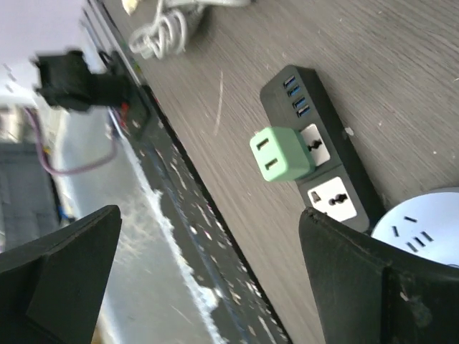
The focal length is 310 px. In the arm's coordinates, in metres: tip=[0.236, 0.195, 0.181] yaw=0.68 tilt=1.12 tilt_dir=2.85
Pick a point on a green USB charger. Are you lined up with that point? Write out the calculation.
Green USB charger: pixel (279, 148)
Where the gripper would land if lowered vertically: (347, 194)
Gap right in the image ≈ -0.032 m
Gap up in the image ≈ 0.035 m
Image right, in the arm's axes = (cos(yaw), sin(yaw)) = (cos(0.68), sin(0.68)) = (0.778, 0.629)
Image up, in the arm's axes = (-sin(yaw), cos(yaw)) = (-0.629, 0.778)
Move = gap right × image right + gap up × image up = -0.032 × (0.778, 0.629) + 0.035 × (-0.629, 0.778) = (-0.047, 0.007) m
Goal = tip + move = (0.236, 0.195) + (-0.047, 0.007) = (0.189, 0.202) m
Length of the move = √((-0.047)² + 0.007²) = 0.048 m
Lined up (within 0.02 m)? 0.048 ≥ 0.02, so no
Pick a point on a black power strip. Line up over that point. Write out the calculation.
Black power strip: pixel (336, 188)
Where the gripper would land if lowered vertically: (347, 194)
Gap right in the image ≈ -0.010 m
Gap up in the image ≈ 0.004 m
Image right, in the arm's axes = (cos(yaw), sin(yaw)) = (cos(0.68), sin(0.68)) = (0.778, 0.629)
Image up, in the arm's axes = (-sin(yaw), cos(yaw)) = (-0.629, 0.778)
Move = gap right × image right + gap up × image up = -0.010 × (0.778, 0.629) + 0.004 × (-0.629, 0.778) = (-0.010, -0.003) m
Goal = tip + move = (0.236, 0.195) + (-0.010, -0.003) = (0.226, 0.192) m
Length of the move = √((-0.010)² + (-0.003)²) = 0.010 m
Already lined up (within 0.02 m)? 0.010 < 0.02, so yes
